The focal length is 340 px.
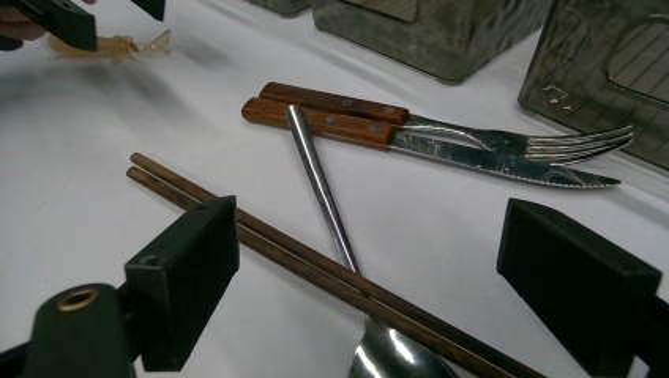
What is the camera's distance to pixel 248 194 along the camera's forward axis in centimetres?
18.2

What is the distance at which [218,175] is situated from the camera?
19.4cm

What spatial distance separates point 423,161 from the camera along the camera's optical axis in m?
0.182

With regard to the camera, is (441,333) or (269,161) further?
(269,161)

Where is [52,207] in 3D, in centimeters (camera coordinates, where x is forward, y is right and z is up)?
(19.3, -15.9, -1.0)

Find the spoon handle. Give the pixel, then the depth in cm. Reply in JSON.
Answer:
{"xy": [319, 185], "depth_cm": 17.6}

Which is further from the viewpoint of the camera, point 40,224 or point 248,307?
point 40,224

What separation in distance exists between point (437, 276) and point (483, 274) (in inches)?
0.72

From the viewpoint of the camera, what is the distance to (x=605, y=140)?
0.540 ft

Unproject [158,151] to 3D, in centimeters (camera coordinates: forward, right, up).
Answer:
(21.3, -11.0, 2.3)

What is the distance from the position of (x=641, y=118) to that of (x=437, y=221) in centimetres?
10.3

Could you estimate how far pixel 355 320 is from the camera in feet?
0.434

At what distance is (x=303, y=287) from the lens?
0.470ft

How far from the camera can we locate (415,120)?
0.639 ft

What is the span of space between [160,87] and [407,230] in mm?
224

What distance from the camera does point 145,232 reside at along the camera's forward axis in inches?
6.82

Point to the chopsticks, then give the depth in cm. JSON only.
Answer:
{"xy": [316, 260], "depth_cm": 14.7}

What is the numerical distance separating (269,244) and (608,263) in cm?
12.4

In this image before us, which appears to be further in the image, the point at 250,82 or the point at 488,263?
the point at 250,82
